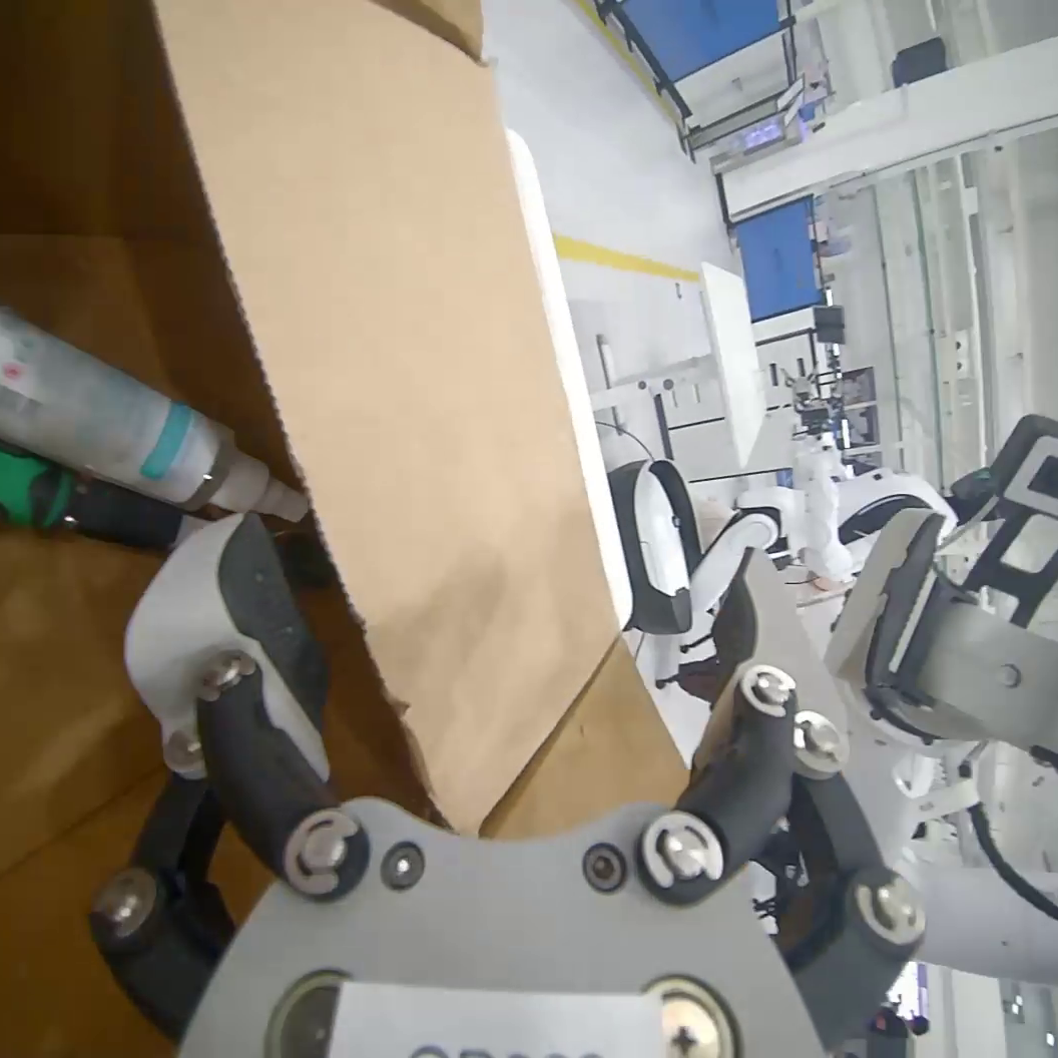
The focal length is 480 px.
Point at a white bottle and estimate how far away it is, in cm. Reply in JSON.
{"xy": [72, 401], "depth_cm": 15.0}
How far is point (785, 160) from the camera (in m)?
4.964
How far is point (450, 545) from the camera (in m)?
0.132
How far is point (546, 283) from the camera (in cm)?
51.7
